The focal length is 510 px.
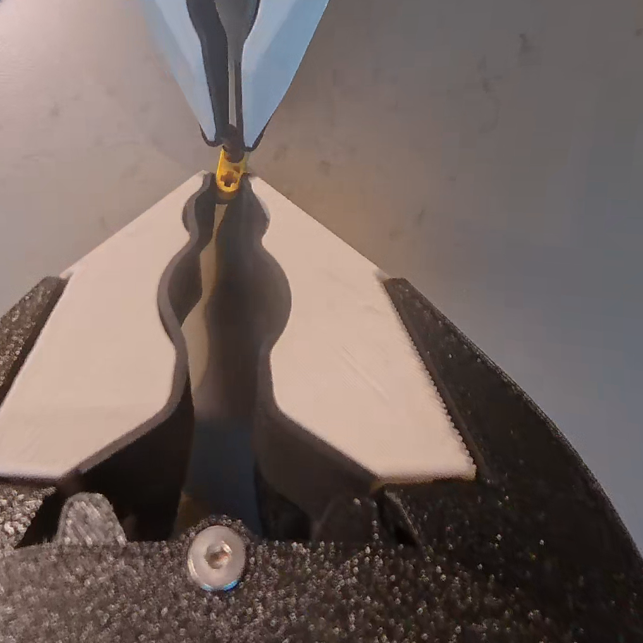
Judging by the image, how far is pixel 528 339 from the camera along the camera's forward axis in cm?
16.7

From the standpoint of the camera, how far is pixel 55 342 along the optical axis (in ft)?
0.255

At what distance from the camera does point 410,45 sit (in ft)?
0.543

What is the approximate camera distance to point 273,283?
10.0 cm

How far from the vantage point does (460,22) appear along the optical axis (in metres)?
0.171

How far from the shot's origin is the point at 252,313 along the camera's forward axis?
0.146 meters

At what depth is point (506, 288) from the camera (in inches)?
6.56

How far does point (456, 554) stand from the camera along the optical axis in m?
0.065

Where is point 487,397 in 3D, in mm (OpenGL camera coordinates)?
(23, -9, -83)

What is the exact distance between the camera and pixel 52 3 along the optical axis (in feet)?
0.445
